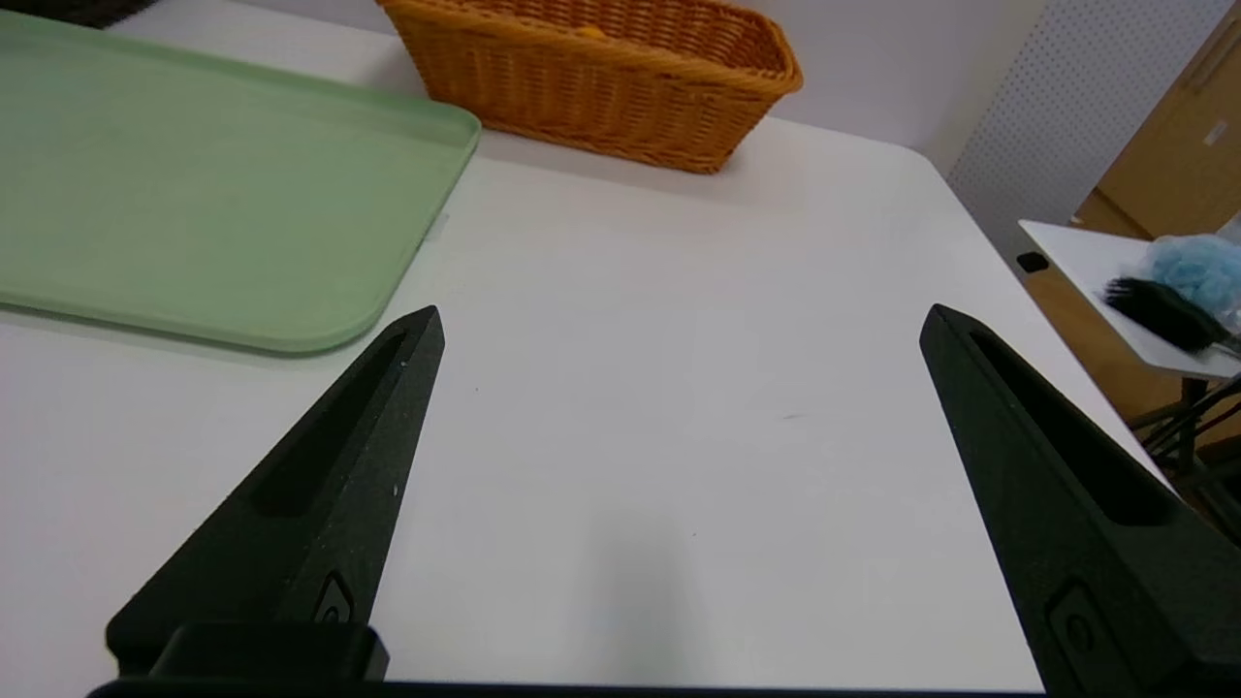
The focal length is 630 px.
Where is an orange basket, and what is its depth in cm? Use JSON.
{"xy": [644, 80], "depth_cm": 41.4}
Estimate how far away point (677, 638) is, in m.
0.203
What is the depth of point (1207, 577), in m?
0.071
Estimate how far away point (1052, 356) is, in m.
0.390
